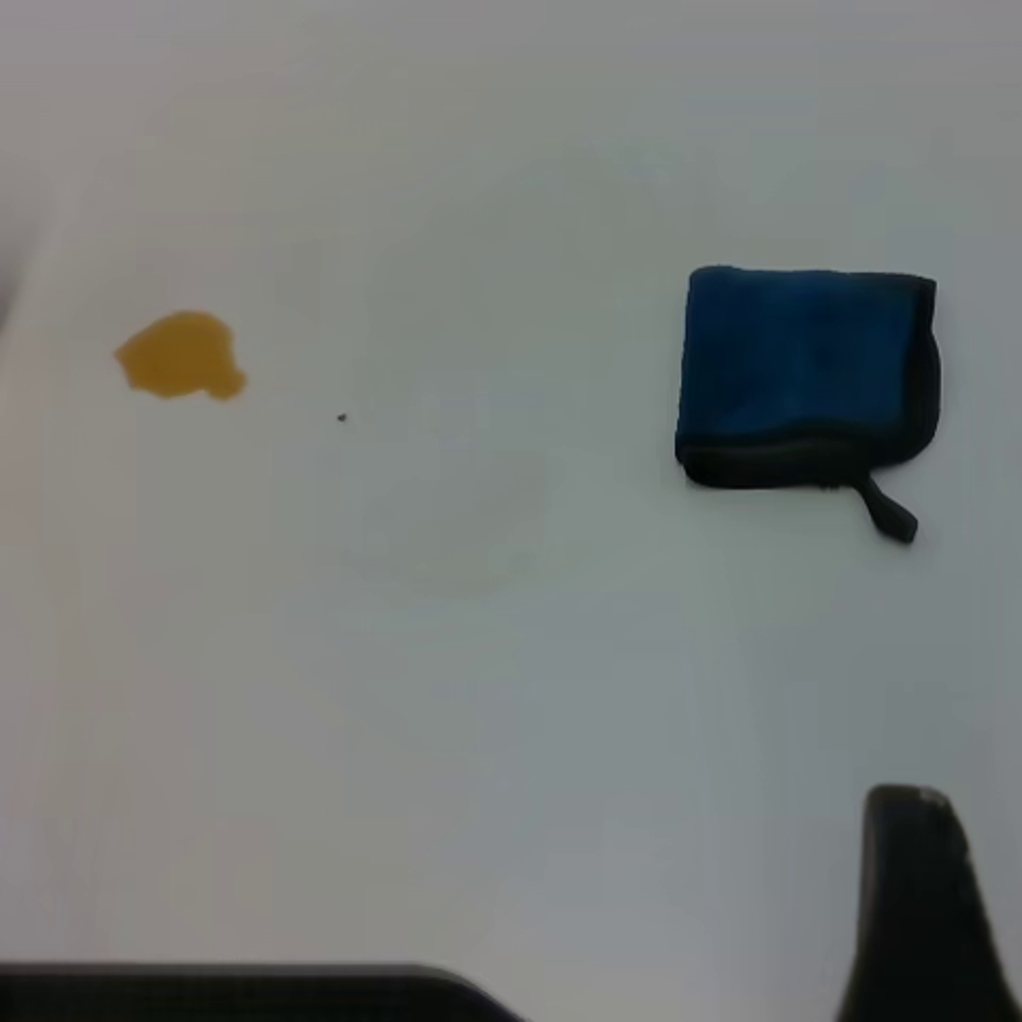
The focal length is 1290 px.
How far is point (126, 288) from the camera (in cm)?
63.9
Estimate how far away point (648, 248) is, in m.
0.637
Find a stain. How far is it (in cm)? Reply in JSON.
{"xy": [177, 356], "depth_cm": 61.6}
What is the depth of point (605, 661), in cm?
52.3
